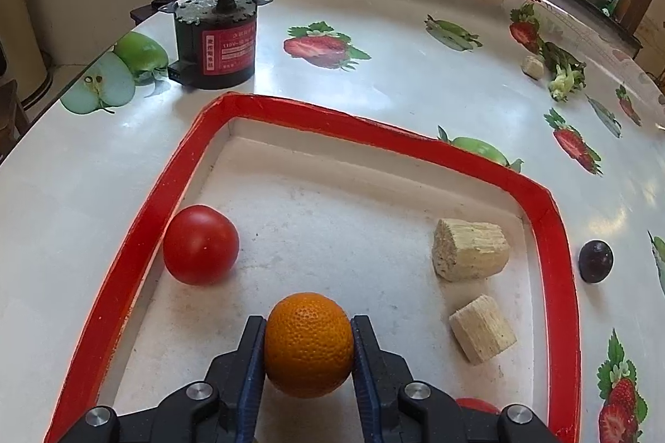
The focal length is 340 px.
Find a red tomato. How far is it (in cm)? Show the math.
Location: (200, 245)
Opposite edges: (184, 283), (216, 210)
Size in the image = sqrt((216 - 184)**2 + (283 - 210)**2) = 80 px
Real size ~ 3.3 cm
Distance = focal length * real size / size in the image = 340 * 3.3 / 80 = 14.0 cm
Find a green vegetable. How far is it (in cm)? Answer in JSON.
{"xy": [567, 75], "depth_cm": 30.7}
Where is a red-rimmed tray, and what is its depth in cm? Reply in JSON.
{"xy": [324, 114], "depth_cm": 17.4}
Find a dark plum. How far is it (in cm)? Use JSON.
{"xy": [595, 262], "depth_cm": 16.6}
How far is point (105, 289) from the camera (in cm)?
11.0
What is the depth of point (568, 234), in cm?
19.7
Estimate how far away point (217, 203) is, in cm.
16.9
